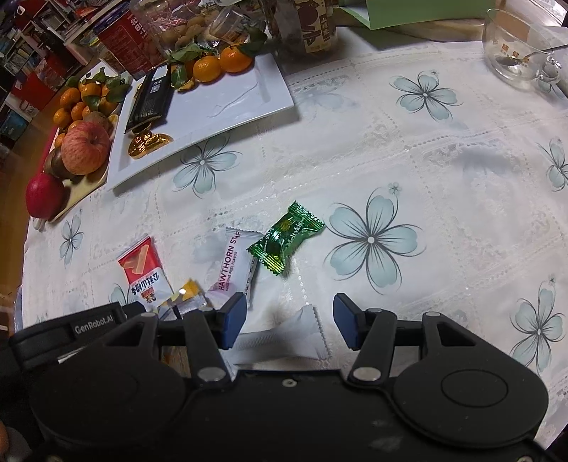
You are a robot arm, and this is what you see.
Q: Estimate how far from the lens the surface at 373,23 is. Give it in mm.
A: 232 mm
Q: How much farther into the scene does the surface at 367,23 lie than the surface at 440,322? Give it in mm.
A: 157 mm
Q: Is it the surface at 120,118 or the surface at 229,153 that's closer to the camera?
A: the surface at 229,153
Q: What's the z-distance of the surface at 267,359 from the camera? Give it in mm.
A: 189 mm
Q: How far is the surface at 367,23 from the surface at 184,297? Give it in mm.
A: 363 mm
